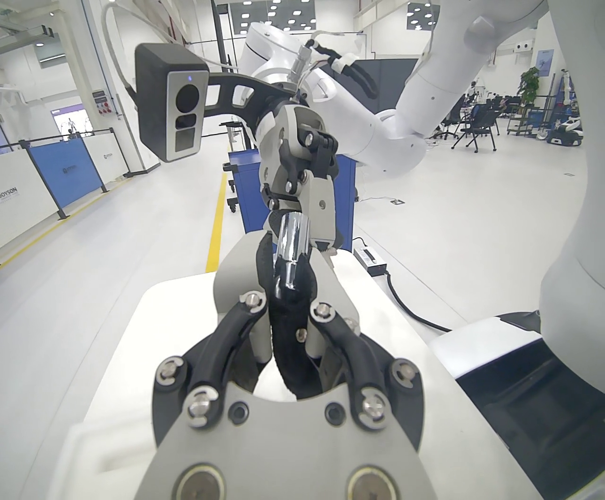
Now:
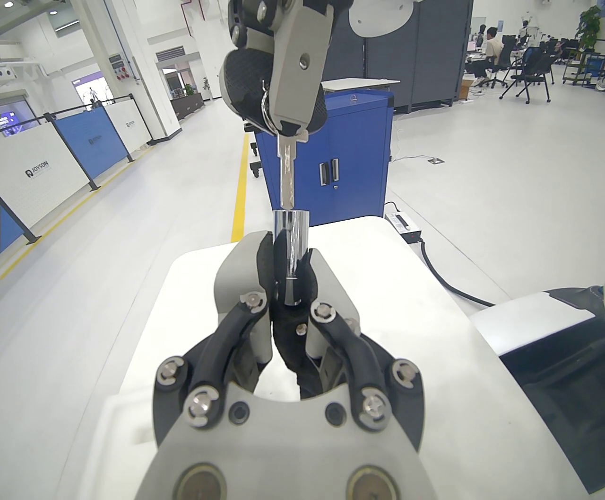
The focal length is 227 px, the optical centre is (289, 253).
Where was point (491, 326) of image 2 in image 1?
[448, 351]
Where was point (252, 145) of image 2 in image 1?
[230, 182]
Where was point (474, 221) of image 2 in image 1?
[433, 255]
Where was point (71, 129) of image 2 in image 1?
[45, 158]
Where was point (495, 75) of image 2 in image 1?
[447, 129]
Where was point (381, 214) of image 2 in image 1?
[349, 248]
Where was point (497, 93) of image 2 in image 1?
[450, 143]
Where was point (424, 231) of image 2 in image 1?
[389, 264]
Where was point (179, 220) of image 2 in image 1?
[152, 252]
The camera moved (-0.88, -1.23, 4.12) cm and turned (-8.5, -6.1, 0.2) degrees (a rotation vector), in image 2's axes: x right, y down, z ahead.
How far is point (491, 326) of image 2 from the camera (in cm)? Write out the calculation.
Match in image 1: (448, 351)
Lens distortion: too large to triangulate
Depth by eye ~ 57.8 cm
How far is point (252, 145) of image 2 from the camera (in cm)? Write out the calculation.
Match in image 1: (230, 182)
Lens distortion: small
Corrected for the turn = (230, 182) rotated by (8.5, 6.1, -0.2) degrees = (252, 145)
Disparity in x = 252 - 252 = 0 px, too small to triangulate
Depth by eye ~ 329.3 cm
